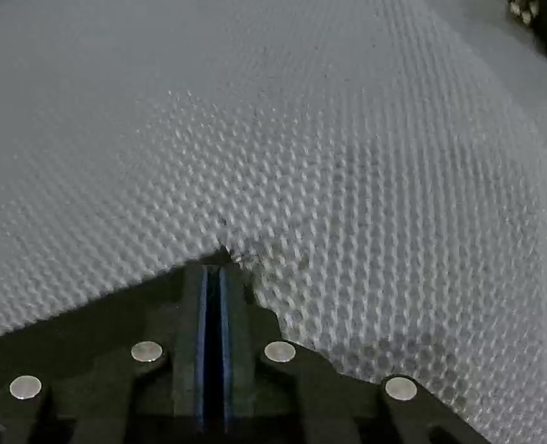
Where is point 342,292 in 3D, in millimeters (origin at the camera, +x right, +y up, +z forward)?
(23, -23, 124)

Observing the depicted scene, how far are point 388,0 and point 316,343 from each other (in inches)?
7.33

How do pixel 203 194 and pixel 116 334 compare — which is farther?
pixel 203 194

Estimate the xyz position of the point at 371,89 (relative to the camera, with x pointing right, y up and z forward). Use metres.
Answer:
(0.044, 0.056, 0.162)

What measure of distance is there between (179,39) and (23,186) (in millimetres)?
110

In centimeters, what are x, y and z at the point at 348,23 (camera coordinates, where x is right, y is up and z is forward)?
(4.2, 10.1, 18.4)

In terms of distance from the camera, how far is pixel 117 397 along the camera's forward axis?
0.223 ft

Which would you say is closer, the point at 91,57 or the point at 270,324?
the point at 270,324

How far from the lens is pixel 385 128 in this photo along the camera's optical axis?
152 mm

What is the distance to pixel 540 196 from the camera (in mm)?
134

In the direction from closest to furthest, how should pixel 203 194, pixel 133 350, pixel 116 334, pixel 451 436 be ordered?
1. pixel 451 436
2. pixel 133 350
3. pixel 116 334
4. pixel 203 194

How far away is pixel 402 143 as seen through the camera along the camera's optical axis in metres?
0.15

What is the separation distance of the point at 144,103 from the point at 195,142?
1.47 inches

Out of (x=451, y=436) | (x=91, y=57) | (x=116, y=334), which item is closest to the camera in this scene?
(x=451, y=436)

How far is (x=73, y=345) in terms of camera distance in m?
0.12

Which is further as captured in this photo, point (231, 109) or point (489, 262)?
point (231, 109)

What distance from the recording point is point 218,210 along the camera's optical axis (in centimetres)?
13.9

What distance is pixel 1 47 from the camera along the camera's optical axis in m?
0.20

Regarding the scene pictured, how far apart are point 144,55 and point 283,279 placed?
136 millimetres

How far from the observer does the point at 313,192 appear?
0.462 feet

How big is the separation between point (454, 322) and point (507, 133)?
0.287 ft

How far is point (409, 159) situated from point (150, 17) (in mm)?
164

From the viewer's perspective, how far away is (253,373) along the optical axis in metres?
0.08
